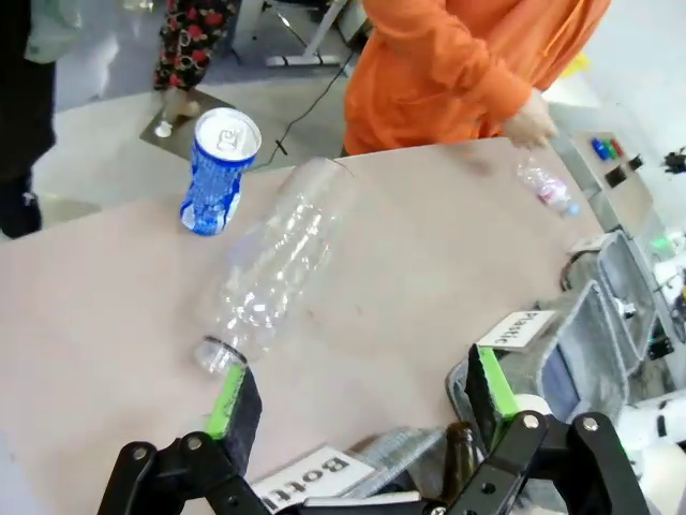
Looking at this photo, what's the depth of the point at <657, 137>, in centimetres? The depth is 226.8 centimetres.
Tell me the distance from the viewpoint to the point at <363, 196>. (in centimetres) Depth: 49.5 centimetres.
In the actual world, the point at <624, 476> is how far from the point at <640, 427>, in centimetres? I get 96.4 centimetres.
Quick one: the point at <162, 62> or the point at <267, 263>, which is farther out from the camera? The point at <162, 62>, I'd say.
